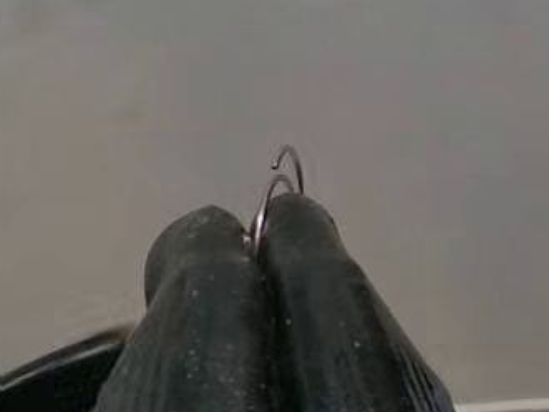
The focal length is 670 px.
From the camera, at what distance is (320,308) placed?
68 mm

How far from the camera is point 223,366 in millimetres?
60

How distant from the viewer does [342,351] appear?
0.063 metres

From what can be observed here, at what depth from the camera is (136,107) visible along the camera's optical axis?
2.841 feet

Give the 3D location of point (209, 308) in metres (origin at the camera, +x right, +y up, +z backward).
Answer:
(-0.007, -0.010, -0.066)

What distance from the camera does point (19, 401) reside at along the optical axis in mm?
168

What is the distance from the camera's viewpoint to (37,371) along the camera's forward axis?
17.3 centimetres

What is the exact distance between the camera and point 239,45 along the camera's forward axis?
2.654 feet

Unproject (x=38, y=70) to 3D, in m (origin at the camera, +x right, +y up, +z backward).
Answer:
(-0.315, 0.181, -0.871)

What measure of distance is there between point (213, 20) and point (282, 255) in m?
0.762

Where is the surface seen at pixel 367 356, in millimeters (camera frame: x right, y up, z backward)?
(8, -14, -62)

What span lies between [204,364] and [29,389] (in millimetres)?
128

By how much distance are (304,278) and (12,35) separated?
2.907ft

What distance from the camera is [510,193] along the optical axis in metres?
0.839

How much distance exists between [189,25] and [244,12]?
0.069 meters

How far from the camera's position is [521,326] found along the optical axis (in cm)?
90.6

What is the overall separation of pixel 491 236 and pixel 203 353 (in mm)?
845

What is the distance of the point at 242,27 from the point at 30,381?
0.681 meters
